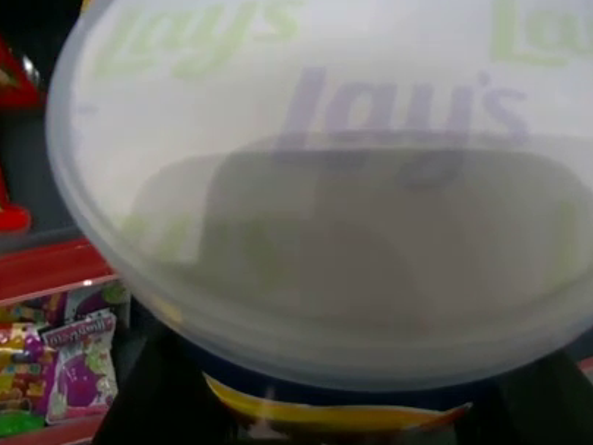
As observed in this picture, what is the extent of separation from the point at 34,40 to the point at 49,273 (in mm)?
273

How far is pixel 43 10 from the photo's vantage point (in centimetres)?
49.6

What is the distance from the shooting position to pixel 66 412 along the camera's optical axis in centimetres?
65.9

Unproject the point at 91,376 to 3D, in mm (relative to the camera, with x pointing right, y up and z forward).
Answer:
(-291, -221, 676)

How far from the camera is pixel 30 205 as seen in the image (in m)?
0.36

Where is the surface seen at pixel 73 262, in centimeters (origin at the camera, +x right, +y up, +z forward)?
(-16.0, -2.9, 34.4)

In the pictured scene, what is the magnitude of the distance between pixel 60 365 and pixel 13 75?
42.7cm

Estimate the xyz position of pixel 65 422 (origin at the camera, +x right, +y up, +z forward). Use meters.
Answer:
(-0.320, -0.277, 0.655)

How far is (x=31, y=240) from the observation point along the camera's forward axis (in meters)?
0.34

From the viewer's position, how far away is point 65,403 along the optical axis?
663mm

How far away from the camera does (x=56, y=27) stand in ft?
1.62

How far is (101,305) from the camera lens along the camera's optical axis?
2.473ft

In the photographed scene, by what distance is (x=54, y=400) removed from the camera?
0.67 m

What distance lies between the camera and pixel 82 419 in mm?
656
